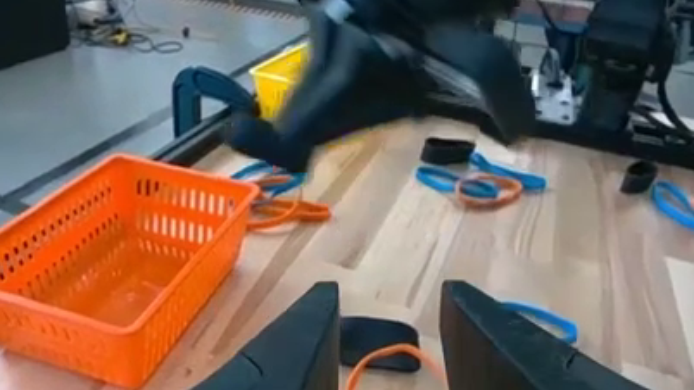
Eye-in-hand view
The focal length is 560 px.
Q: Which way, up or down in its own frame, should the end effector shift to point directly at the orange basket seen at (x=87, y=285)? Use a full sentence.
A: To aim directly at the orange basket seen at (x=87, y=285), the end effector must shift, in its own frame, down.
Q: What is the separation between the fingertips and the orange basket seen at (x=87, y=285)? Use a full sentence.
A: The distance separating the orange basket seen at (x=87, y=285) from the fingertips is 12.0 in.
